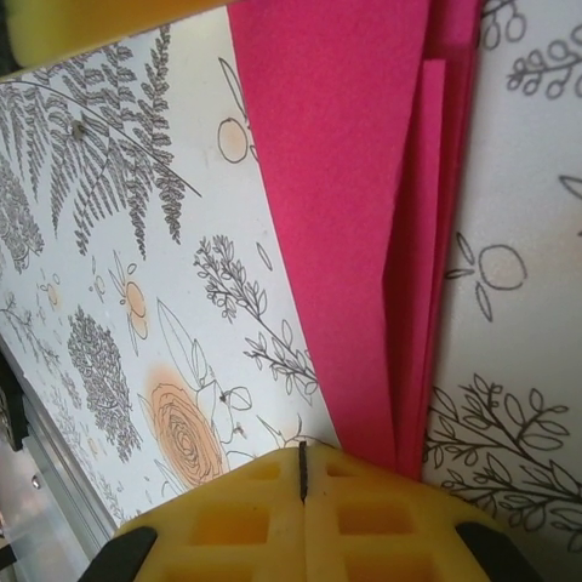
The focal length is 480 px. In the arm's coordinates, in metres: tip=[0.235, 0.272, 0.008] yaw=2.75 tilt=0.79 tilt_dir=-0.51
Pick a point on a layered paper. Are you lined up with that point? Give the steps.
Layered paper: pixel (344, 182)
Going straight down, the gripper lands at: (312, 465)
Gap right in the image ≈ 0.009 m
Gap up in the image ≈ 0.057 m
Image right, in the arm's axes = (cos(yaw), sin(yaw)) = (cos(2.75), sin(2.75)) = (-0.924, 0.382)
Image up, in the arm's axes = (-sin(yaw), cos(yaw)) = (-0.382, -0.924)
Move = gap right × image right + gap up × image up = 0.009 × (-0.924, 0.382) + 0.057 × (-0.382, -0.924) = (-0.030, -0.049) m
Target = tip + move = (0.235, 0.272) + (-0.030, -0.049) = (0.205, 0.223) m
Distance to move = √((-0.030)² + (-0.049)²) = 0.057 m
Lined up (within 0.02 m)? 0.057 ≥ 0.02, so no
